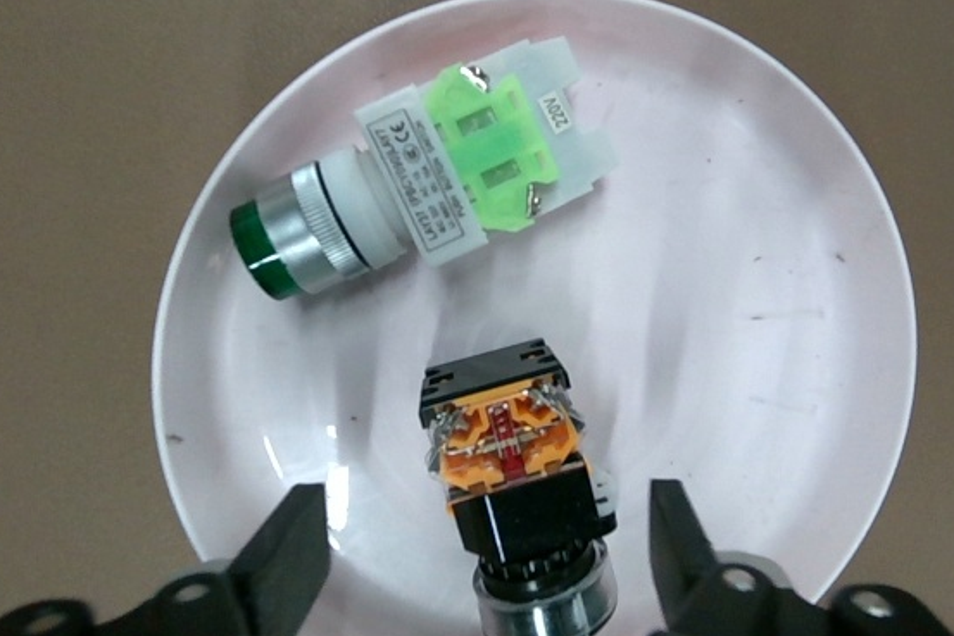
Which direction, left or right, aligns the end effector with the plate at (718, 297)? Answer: right
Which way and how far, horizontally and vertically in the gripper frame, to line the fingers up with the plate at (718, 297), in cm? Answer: 6.0 centimetres right, 4.9 centimetres up
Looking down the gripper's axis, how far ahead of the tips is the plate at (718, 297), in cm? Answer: approximately 2.0 centimetres
